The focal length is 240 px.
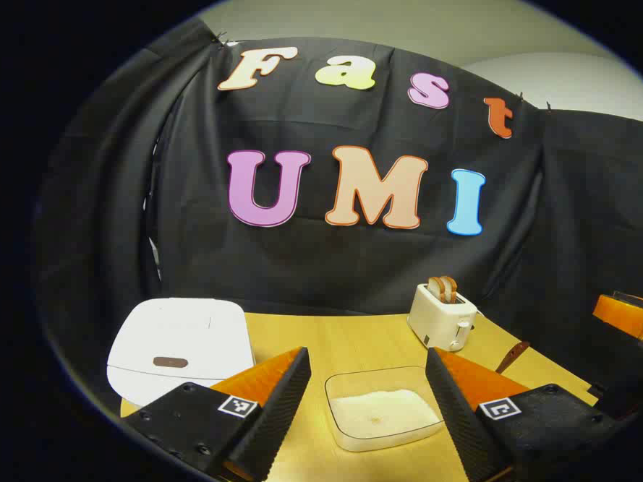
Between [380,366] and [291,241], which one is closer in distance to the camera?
[380,366]

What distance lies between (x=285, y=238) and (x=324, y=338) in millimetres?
391

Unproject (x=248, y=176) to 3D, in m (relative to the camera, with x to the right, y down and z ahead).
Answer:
(-0.264, -0.253, 0.760)

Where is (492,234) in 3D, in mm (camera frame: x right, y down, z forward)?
(613, -35, 673)

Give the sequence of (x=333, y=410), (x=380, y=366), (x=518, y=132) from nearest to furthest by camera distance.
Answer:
(x=333, y=410) → (x=380, y=366) → (x=518, y=132)

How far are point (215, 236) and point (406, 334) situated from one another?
739 mm

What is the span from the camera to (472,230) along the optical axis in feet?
2.353

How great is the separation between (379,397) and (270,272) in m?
0.581

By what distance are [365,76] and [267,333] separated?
1071 mm

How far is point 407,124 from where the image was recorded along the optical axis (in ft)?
2.255

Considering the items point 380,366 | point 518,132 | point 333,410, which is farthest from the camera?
point 518,132

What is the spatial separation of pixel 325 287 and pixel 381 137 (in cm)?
64.0

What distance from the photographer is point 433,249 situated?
2.555 feet

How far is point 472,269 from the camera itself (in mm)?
726

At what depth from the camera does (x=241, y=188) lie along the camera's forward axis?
30.09 inches

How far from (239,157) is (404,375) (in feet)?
2.955

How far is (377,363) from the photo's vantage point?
49.8 centimetres

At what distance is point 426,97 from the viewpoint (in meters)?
0.656

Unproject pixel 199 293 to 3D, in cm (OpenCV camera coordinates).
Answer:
(-47.0, 21.3, 77.1)

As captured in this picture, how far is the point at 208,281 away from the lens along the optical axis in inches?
30.49

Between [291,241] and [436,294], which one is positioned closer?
[436,294]

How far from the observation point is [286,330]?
2.131ft

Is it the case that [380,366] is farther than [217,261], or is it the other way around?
[217,261]
